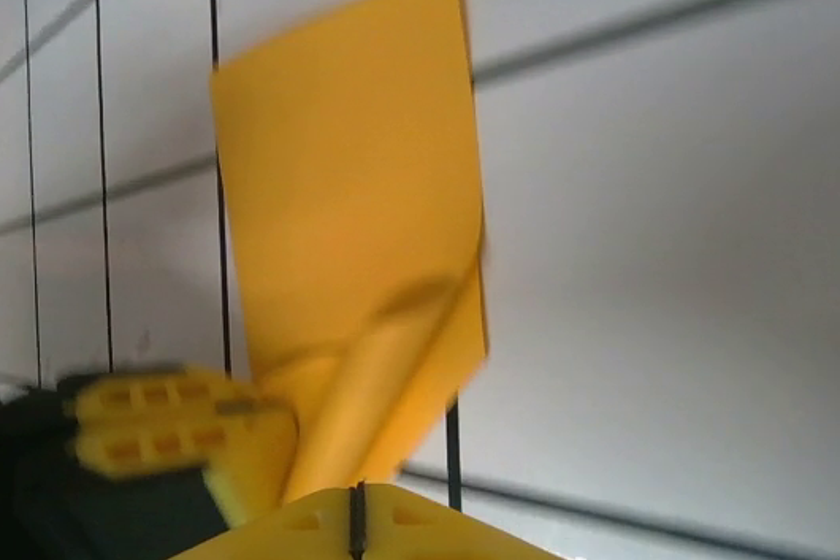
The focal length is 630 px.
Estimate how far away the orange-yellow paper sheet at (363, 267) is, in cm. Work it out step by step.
Real span ≈ 13.5 cm
Endpoints: (332, 11), (389, 474)
Span in the image = √((389 - 332)² + (474 - 11)²) = 466 px
Depth = focal length × real span / span in the image = 630 × 13.5 / 466 = 18.3 cm
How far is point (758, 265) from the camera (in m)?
0.111
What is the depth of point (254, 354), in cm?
21.8
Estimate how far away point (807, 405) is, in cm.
10.6
